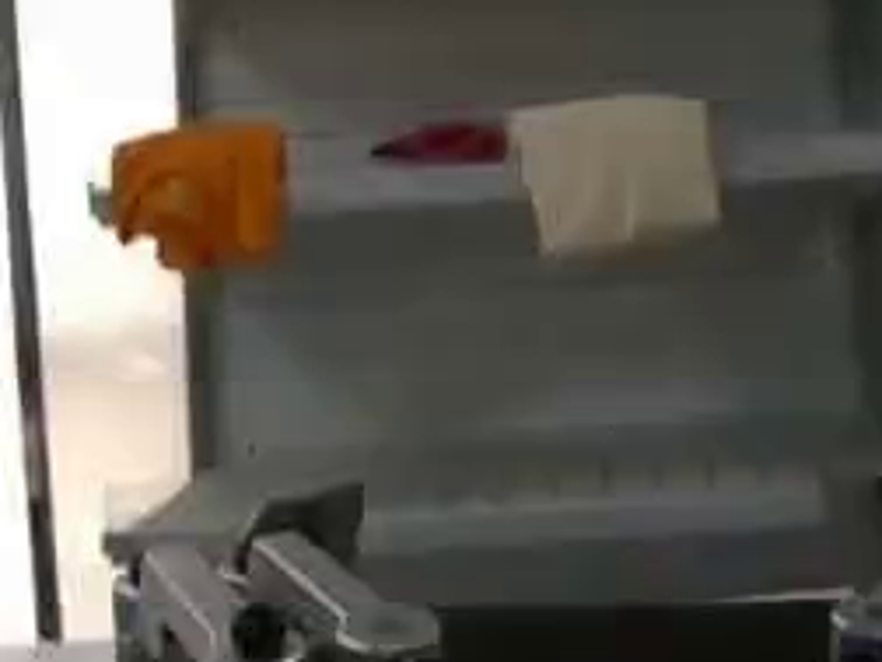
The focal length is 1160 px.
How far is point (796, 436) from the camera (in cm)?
145.1
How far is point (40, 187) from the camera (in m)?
1.823
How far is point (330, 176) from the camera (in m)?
1.249
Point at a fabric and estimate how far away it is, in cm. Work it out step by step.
Position in the image: (617, 159)
Endpoints: (528, 185), (711, 159)
Size in the image = √((711 − 528)² + (185 − 159)²) = 185 px
Physical size ≈ 19.2 cm
Depth = focal length × physical size ÷ size in the image = 1160 × 19.2 ÷ 185 = 120.4 cm
